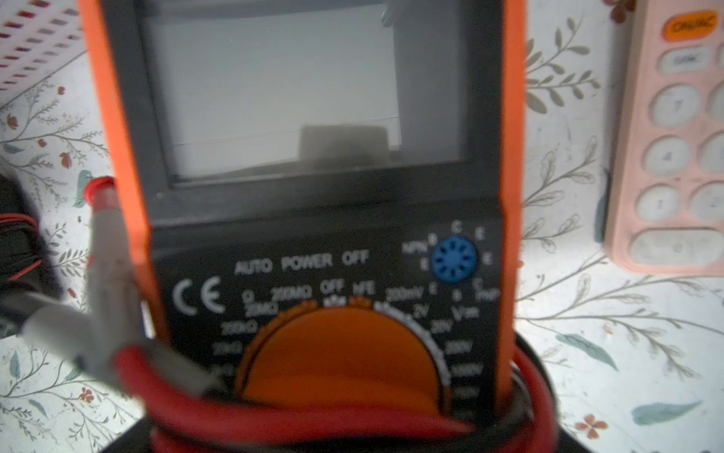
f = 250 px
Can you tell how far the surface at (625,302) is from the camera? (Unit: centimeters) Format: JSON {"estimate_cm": 13.8}
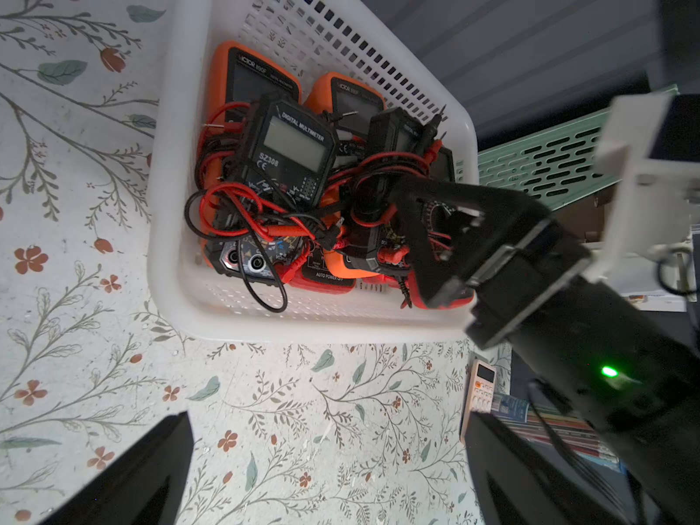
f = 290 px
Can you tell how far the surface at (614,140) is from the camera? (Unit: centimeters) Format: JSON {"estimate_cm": 17.6}
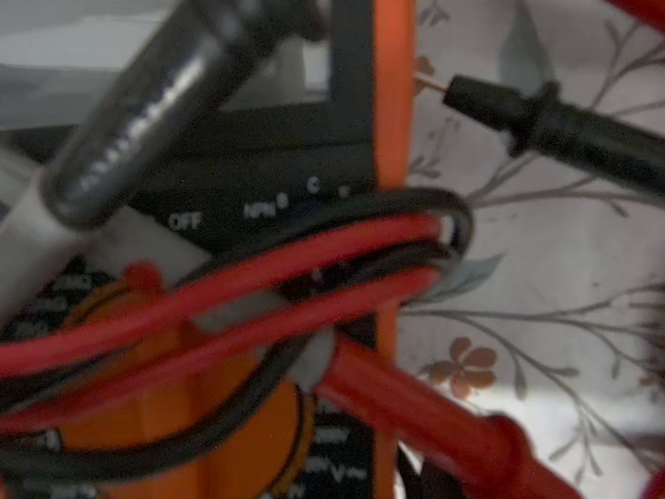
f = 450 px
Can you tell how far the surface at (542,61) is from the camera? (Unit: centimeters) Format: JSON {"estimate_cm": 11.6}
